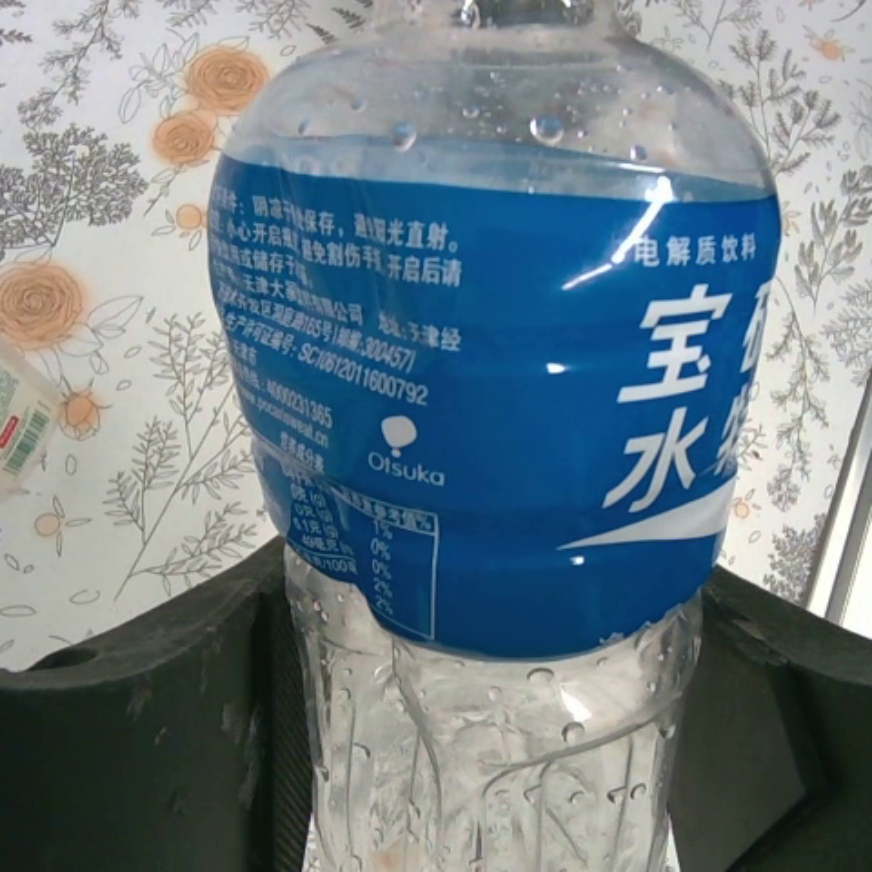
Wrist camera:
Operator: Would the robot find the printed label at 493,382 narrow enough for its fingers, which open to 4 centimetres? Format: JSON
Robot: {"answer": false}
Operator: When the printed label at 493,382 is moved to the bottle at 496,222, is the motion up or down in the image? Format: JSON
Robot: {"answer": "up"}
